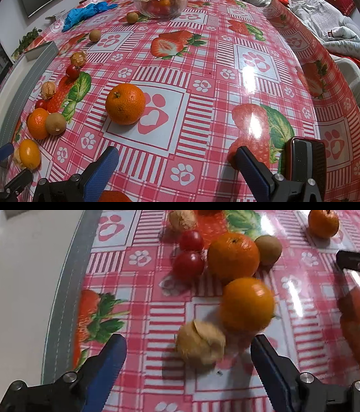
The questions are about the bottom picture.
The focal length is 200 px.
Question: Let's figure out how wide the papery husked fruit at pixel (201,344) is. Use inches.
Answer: 1.1 in

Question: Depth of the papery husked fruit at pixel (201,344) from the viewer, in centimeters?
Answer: 10.7 cm

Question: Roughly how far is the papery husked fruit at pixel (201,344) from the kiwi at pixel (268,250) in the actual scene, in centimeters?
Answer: 9.3 cm

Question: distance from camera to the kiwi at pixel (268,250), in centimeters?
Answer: 15.1 cm

